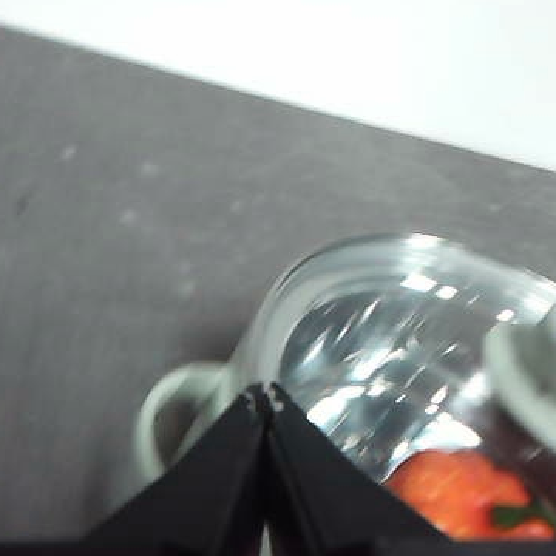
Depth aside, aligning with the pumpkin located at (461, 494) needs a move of 8.3 cm to the right and 12.3 cm down.
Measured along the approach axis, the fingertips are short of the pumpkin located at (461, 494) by 12.9 cm.
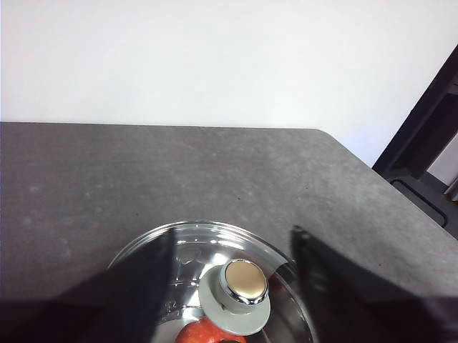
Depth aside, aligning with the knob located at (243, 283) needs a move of 0.8 cm to the right and 11.5 cm down.
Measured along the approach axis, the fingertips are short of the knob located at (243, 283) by 11.3 cm.
